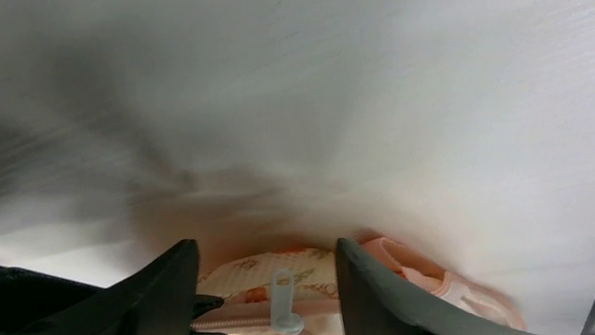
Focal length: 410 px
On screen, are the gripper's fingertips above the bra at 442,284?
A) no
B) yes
B) yes

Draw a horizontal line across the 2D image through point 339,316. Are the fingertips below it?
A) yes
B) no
B) no

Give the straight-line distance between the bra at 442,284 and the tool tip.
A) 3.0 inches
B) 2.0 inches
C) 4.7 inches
C) 4.7 inches

